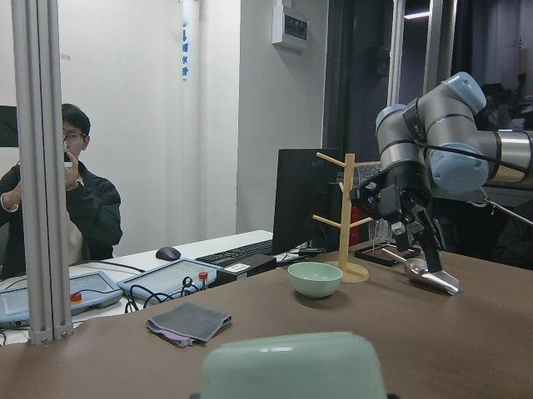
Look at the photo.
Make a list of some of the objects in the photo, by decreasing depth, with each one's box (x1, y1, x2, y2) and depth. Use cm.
- white electrical box: [272, 4, 308, 50], 269.9 cm
- black computer mouse: [156, 247, 181, 261], 150.0 cm
- black keyboard: [196, 239, 272, 267], 145.3 cm
- black box: [210, 254, 276, 287], 126.9 cm
- black computer monitor: [272, 149, 341, 254], 126.4 cm
- green bowl: [287, 262, 342, 298], 98.2 cm
- gray cloth: [147, 303, 232, 342], 76.8 cm

